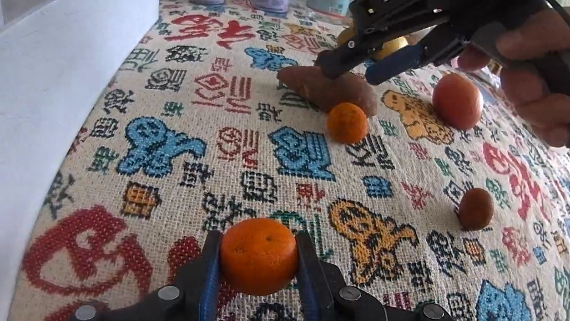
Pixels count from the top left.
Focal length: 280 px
Query: is the orange tangerine over 4.1cm wide
Return a boolean.
Result: false
Query: What's the spatial distance between the patterned tablecloth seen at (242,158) and the orange tangerine seen at (258,257)? Report lengths in centimetres.
Result: 9.3
Query: Could you estimate how far the orange tangerine is from the camera? Report lengths in centimetres.
Result: 9.6
Query: Tell me how far into the scene the patterned tablecloth sits, measured from the camera. Report lengths in centimetres.
Result: 18.0
Query: At what distance from the camera does the small brown fruit appear? Report lengths in centimetres.
Result: 15.0
